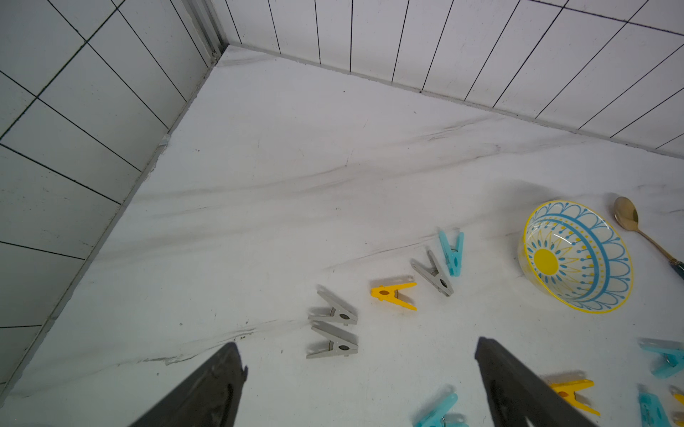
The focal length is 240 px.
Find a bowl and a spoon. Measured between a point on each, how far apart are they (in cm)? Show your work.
Bowl: at (573, 255), depth ≈ 31.1 cm
Spoon: at (625, 211), depth ≈ 34.2 cm
Gap across the image ≈ 11.8 cm
Depth gap = 34.2 - 31.1 = 3.1 cm
Total distance = √(gap across the image² + depth gap²) = √(11.8² + 3.1²) = 12.2 cm
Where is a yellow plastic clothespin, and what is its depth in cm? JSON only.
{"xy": [383, 292], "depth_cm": 28.8}
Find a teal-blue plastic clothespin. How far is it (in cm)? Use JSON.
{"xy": [452, 254], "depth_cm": 30.8}
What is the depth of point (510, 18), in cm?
32.2
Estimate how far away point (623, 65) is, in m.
0.333
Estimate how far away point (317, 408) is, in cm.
24.9
